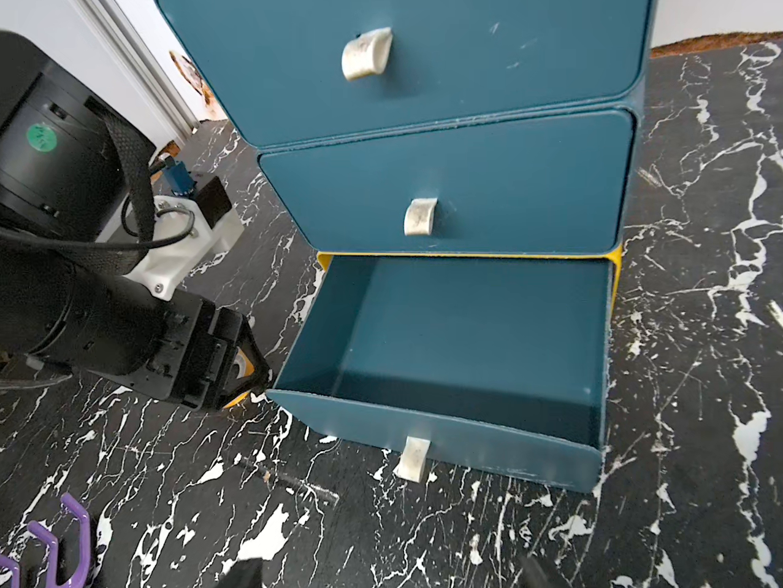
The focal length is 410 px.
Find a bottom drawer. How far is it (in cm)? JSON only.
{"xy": [444, 350], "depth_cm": 29.8}
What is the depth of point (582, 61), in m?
0.14
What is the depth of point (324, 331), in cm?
29.8
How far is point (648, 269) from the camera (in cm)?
28.1
